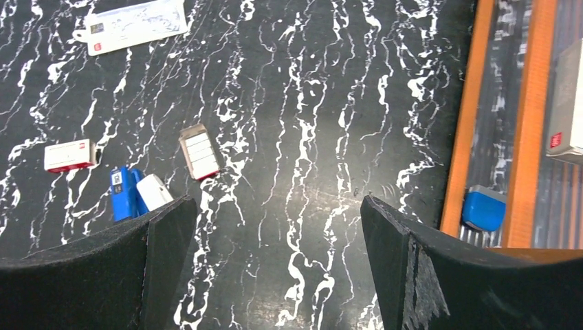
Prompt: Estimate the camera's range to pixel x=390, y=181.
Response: 43.3 centimetres

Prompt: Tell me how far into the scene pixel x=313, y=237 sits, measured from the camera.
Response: 41.9 centimetres

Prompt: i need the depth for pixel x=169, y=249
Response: 12.0 centimetres

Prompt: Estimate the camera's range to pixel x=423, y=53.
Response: 48.3 centimetres

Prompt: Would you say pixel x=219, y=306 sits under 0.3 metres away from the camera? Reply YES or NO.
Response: NO

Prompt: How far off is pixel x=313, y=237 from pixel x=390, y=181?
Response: 13.7 centimetres

